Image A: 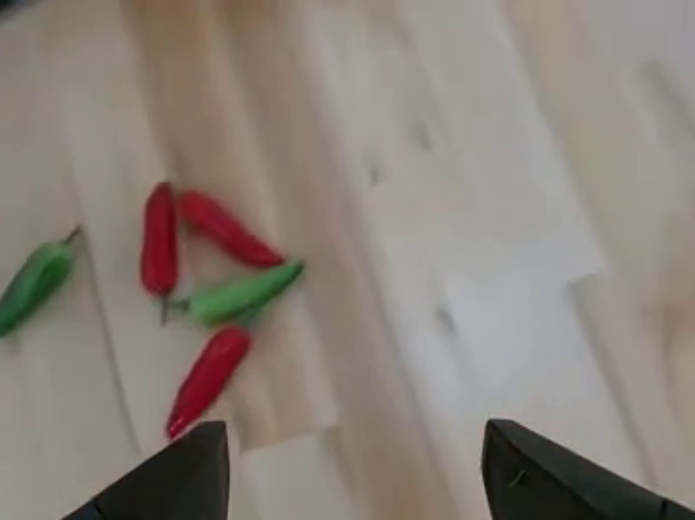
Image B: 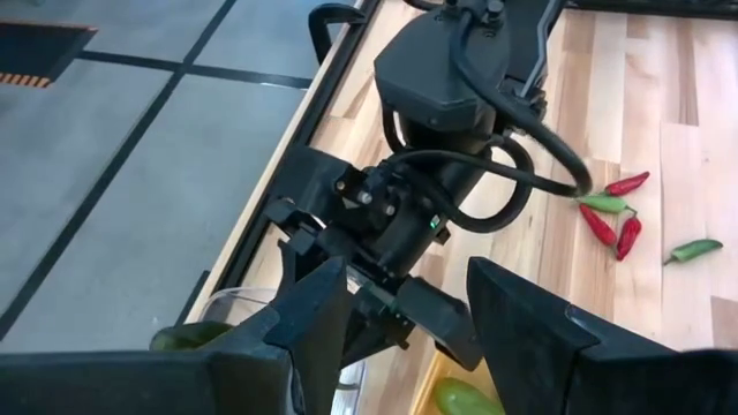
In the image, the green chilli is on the right.
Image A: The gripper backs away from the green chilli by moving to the right.
